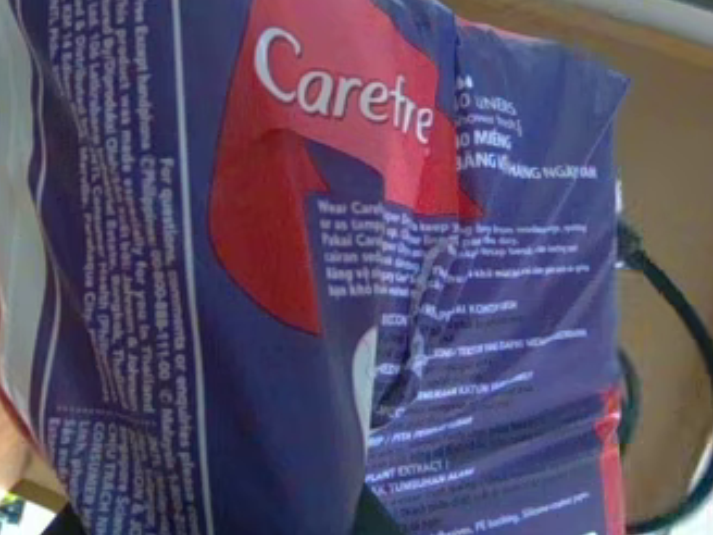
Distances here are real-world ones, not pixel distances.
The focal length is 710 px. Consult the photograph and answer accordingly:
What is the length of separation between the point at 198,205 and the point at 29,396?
0.099 ft

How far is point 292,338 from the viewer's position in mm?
71

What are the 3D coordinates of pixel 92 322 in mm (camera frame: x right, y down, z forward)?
(-28, 6, 71)

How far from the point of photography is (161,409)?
0.226 feet

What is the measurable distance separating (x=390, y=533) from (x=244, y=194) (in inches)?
1.46

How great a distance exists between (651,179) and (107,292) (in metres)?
0.84

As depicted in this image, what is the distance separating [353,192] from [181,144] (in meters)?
0.02

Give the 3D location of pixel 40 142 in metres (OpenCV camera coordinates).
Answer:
(-0.035, -0.014, 0.074)

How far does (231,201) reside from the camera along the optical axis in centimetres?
7.0

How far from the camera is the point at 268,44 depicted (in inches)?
2.87

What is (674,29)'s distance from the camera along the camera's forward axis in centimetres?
75.9

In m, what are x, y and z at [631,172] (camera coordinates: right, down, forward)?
(0.294, -0.104, 0.830)

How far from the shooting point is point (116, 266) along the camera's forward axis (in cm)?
7.0

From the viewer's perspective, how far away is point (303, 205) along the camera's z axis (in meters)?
0.07

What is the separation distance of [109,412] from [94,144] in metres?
0.03

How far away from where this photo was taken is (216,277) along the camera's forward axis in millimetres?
69

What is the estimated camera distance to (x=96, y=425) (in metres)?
0.07
